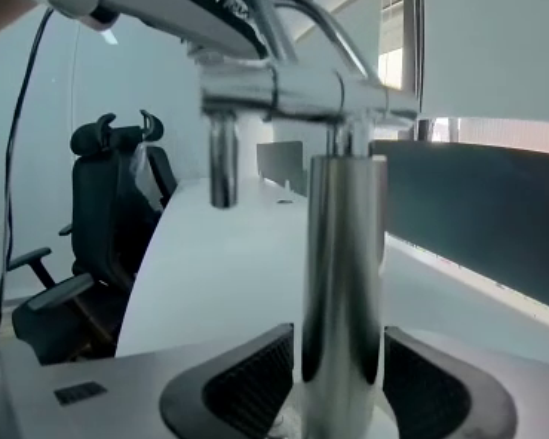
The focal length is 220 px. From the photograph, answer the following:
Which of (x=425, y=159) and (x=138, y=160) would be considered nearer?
(x=425, y=159)

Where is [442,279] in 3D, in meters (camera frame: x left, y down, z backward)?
(-0.325, 0.123, -0.350)

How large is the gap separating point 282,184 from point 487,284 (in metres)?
1.109

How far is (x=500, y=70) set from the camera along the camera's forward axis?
0.334 meters

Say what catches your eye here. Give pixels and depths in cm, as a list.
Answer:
- lamp (339, 291): 7.6 cm

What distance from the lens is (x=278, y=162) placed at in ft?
4.295

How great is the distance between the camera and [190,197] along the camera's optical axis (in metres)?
1.184

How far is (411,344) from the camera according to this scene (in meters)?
0.071

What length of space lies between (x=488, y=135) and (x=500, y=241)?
69.7 centimetres

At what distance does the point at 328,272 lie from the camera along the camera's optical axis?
0.254 ft

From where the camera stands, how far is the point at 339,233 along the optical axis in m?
0.075

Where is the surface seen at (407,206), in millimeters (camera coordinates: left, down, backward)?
(-303, -31, -455)

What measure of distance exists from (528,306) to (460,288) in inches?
5.15

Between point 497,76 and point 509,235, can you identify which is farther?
point 497,76

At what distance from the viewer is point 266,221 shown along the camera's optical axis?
0.762 meters

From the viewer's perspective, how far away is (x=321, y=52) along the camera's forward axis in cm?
102.9

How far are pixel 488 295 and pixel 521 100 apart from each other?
0.517m

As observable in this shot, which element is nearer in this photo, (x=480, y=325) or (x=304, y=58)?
(x=480, y=325)
